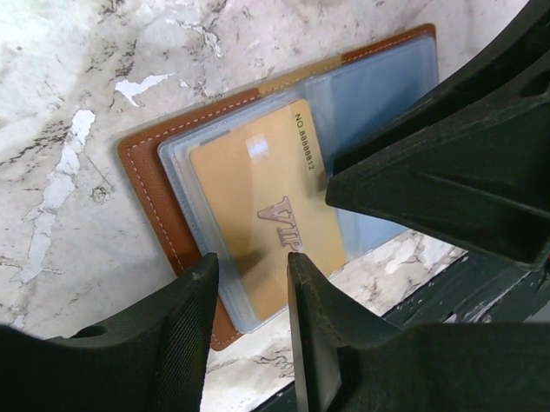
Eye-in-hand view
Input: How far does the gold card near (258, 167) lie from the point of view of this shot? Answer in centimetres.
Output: 15.2
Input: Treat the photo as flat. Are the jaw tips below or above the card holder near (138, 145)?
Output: below
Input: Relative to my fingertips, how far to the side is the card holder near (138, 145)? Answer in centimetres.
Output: 3.9 to the left
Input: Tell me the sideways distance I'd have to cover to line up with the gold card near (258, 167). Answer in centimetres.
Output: 0.2 to the right
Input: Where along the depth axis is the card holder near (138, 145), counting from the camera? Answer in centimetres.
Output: 13.2
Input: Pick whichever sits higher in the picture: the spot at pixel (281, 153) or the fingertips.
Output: the spot at pixel (281, 153)
